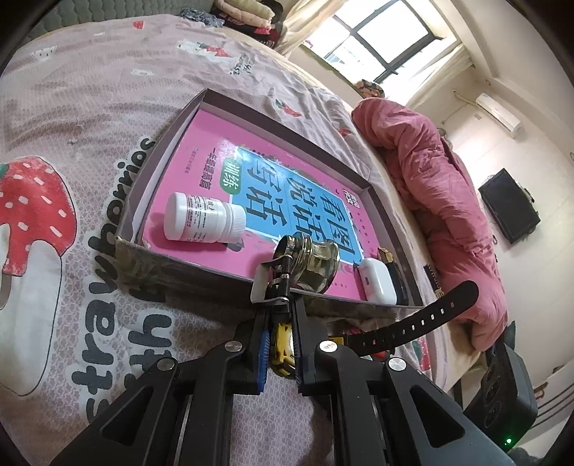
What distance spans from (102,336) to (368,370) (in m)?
0.115

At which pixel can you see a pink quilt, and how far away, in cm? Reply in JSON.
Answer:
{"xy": [441, 172], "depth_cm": 61.9}

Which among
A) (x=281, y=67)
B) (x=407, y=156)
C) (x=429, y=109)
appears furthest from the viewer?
(x=429, y=109)

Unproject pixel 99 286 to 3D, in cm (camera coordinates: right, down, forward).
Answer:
(-9.0, 2.0, 8.0)

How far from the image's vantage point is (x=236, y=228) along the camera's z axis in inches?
5.18

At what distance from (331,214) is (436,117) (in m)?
3.702

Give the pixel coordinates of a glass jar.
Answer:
(316, 260)

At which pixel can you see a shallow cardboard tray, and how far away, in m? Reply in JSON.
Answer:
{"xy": [169, 142], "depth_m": 0.140}

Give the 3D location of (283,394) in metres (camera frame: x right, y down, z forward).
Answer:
(0.000, 0.097, 0.120)

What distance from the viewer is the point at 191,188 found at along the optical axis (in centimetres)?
15.2

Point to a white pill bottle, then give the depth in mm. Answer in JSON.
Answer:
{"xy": [203, 218], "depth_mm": 114}

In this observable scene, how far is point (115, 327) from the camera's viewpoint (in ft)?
0.258

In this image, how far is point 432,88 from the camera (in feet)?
6.613

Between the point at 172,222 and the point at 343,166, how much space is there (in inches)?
11.31

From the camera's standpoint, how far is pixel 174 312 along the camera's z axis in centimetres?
10.5

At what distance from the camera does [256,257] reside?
6.19 inches

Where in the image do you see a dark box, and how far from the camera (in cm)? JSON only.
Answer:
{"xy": [395, 269], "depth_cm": 24.5}

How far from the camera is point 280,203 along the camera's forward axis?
21.0 centimetres

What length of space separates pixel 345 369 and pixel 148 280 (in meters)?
0.099

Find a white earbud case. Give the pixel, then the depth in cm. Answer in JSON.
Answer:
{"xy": [377, 281], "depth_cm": 20.7}

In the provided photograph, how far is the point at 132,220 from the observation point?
0.094 metres

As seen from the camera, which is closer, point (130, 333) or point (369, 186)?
point (130, 333)
